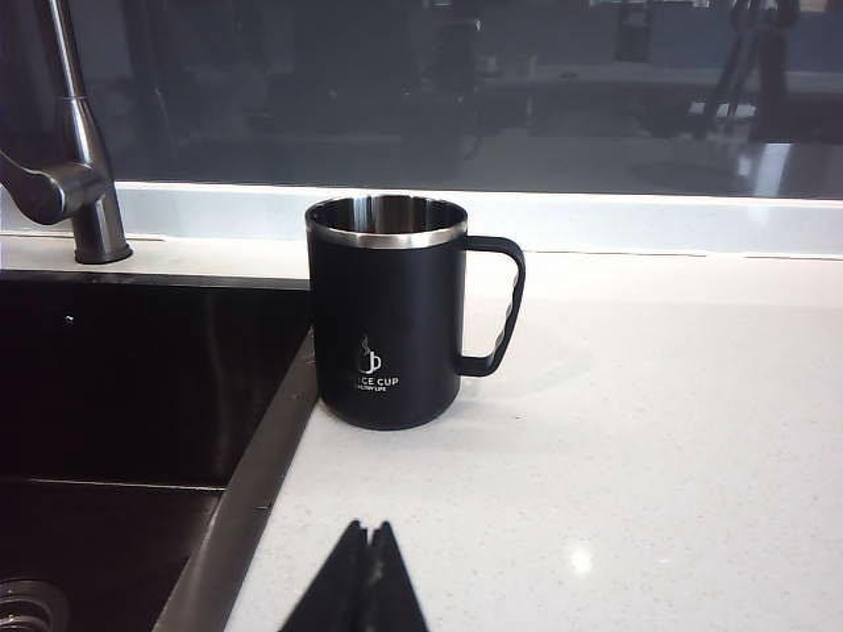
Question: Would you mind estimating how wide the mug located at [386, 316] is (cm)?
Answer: about 11.1 centimeters

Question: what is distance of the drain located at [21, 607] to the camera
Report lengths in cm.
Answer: about 22.7 centimeters

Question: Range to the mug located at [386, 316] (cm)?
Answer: about 28.9 centimeters

